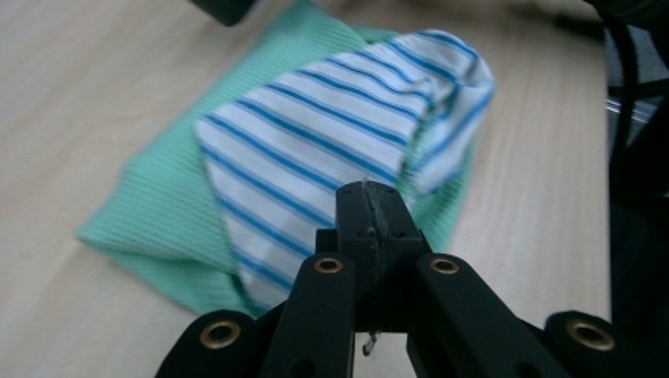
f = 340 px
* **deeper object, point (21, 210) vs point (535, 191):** Point (535, 191).
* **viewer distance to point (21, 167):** 151 mm.
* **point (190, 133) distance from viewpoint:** 154 mm.
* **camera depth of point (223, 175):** 143 mm.
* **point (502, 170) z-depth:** 181 mm.
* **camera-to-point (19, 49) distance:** 182 mm.
